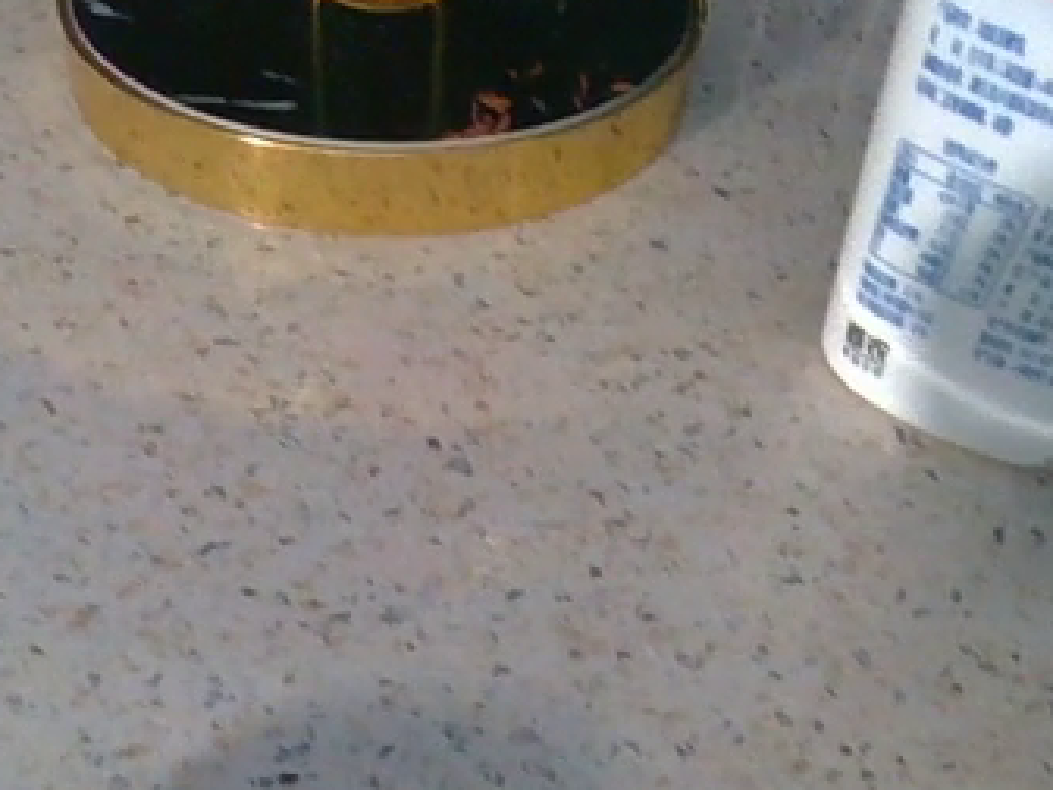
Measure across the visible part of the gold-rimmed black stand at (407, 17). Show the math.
Real size: about 14.9 cm
Edges: (57, 17), (703, 17)
Apparent size = 703 - 57 = 646 px
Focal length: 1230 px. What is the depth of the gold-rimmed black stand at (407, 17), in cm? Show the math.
Distance from the camera = focal length * real size / apparent size = 1230 * 14.9 / 646 = 28.4 cm
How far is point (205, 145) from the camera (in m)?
0.257
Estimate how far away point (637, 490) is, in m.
0.217
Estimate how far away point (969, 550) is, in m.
0.209
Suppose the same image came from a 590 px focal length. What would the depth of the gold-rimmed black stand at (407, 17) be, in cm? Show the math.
Distance from the camera = focal length * real size / apparent size = 590 * 14.9 / 646 = 13.6 cm
